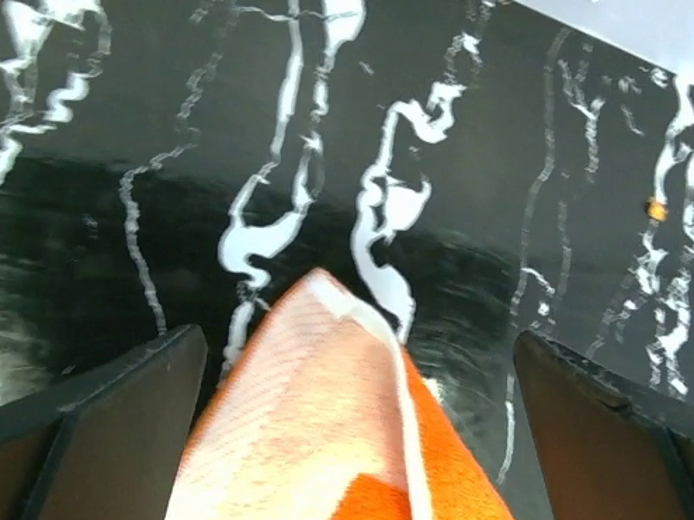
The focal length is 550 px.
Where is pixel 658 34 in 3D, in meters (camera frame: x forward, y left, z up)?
(0.195, -0.113, 0.082)

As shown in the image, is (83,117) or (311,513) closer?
(83,117)

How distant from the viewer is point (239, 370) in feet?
0.506

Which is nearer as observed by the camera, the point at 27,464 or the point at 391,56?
the point at 27,464

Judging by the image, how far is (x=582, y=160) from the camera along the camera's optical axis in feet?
0.649

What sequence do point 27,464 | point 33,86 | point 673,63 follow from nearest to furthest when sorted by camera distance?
point 27,464, point 33,86, point 673,63

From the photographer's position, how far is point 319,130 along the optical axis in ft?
0.530

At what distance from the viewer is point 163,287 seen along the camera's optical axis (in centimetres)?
14.8

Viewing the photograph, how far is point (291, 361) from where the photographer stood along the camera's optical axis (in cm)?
15.9

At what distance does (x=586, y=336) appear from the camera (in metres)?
0.203

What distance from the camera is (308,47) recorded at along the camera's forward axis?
6.26 inches

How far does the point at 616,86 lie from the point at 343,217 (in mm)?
120

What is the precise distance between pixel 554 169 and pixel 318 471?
0.130 meters

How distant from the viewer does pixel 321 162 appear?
0.162m

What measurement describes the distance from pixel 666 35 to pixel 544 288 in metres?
0.103

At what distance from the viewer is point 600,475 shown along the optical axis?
94 mm

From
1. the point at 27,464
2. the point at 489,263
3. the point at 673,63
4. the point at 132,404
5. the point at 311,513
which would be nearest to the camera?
the point at 27,464

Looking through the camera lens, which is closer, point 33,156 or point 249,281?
point 33,156

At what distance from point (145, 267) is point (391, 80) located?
91 millimetres

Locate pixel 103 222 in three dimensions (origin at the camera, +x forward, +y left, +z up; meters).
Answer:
(0.142, 0.062, 0.009)

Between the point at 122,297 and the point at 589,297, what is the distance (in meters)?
0.161

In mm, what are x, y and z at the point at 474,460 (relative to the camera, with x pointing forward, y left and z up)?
(175, -42, -65)

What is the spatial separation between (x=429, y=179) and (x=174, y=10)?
0.087 m
